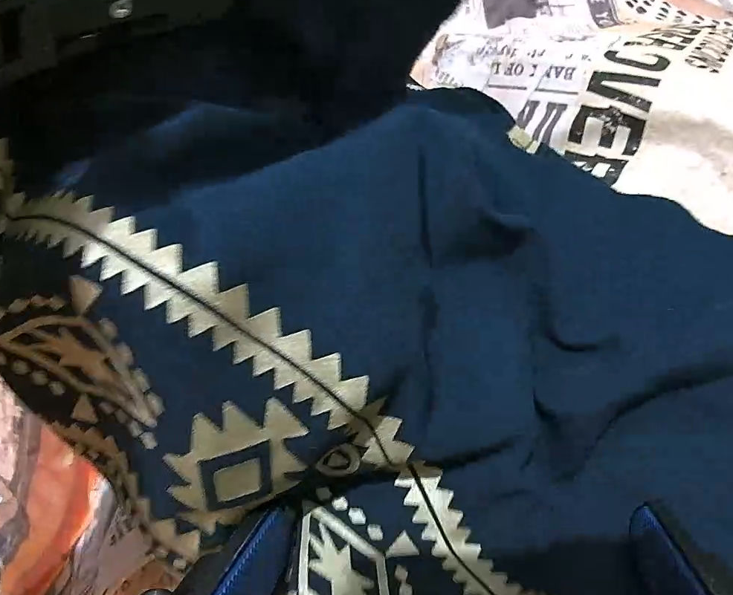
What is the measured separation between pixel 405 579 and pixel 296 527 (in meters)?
0.032

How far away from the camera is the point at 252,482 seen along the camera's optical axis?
0.100 metres

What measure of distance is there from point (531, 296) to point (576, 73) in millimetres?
197

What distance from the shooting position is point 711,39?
0.236 meters

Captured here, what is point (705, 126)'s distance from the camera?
0.188 meters

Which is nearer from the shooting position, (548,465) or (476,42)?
(548,465)

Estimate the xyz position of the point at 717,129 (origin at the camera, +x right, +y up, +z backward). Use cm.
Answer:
(18.1, 10.3, -18.3)

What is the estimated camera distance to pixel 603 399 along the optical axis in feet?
0.356

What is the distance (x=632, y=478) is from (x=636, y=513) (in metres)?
0.014

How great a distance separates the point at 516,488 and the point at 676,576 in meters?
0.048

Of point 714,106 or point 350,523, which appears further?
point 714,106

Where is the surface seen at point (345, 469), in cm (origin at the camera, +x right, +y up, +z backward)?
(-0.6, -4.3, -10.9)

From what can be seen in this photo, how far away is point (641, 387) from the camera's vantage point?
0.108m

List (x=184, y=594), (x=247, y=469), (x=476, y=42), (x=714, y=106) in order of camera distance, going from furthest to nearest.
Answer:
(x=476, y=42), (x=714, y=106), (x=247, y=469), (x=184, y=594)

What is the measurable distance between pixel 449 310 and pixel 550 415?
40 millimetres

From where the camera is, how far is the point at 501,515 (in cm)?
10.0

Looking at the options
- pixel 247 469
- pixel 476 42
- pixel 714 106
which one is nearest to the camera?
pixel 247 469

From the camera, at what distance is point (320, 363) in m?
0.102

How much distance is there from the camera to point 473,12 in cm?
42.1

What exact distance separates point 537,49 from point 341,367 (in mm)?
271

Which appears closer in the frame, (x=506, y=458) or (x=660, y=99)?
(x=506, y=458)

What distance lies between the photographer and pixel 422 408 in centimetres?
11.3

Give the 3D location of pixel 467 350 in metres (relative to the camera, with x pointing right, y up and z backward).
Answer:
(0.027, -0.014, -0.119)
